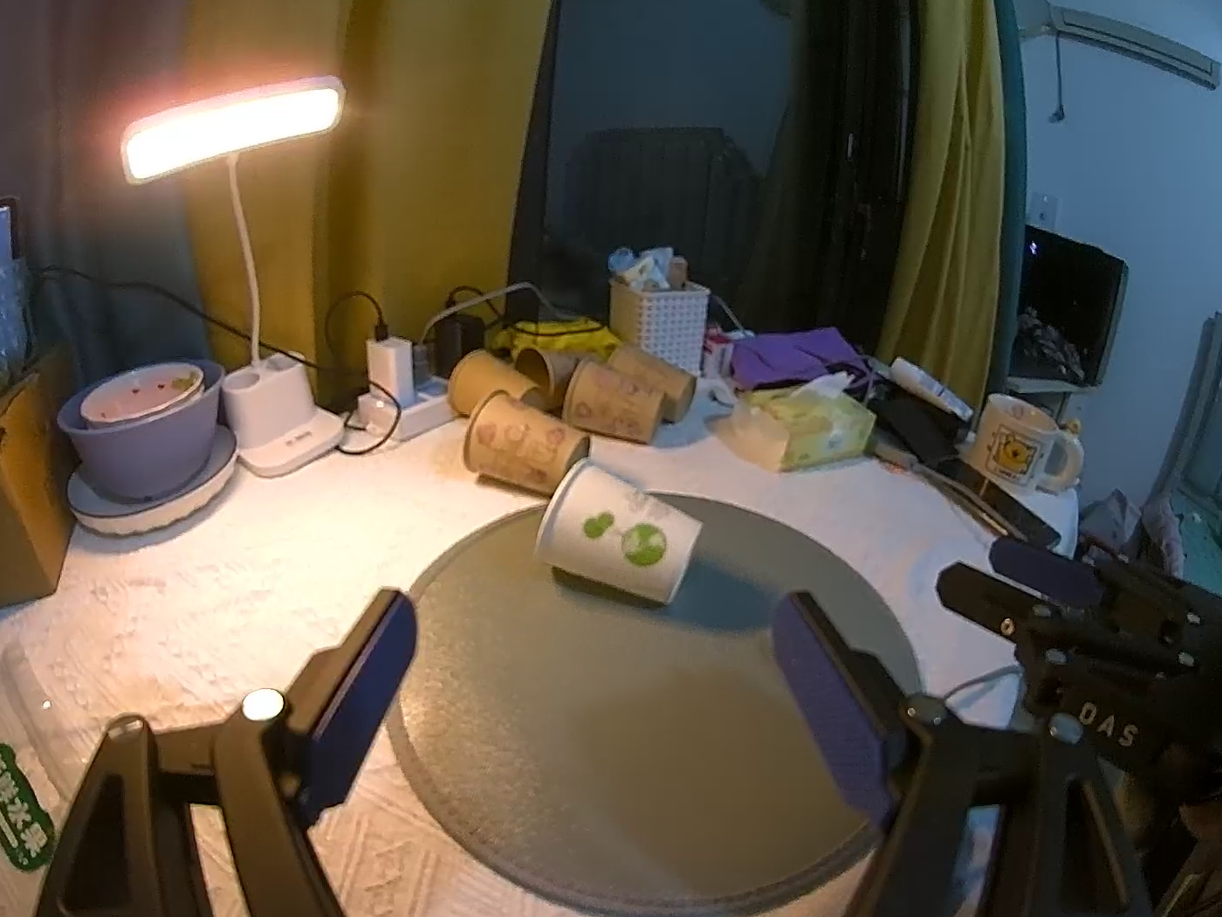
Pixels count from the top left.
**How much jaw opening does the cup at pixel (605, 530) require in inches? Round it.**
2 inches

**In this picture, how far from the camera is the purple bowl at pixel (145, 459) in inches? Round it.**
12 inches

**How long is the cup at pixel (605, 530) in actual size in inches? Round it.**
3 inches

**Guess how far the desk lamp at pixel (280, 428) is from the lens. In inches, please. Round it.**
17 inches

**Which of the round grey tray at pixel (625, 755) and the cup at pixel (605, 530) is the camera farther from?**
The cup

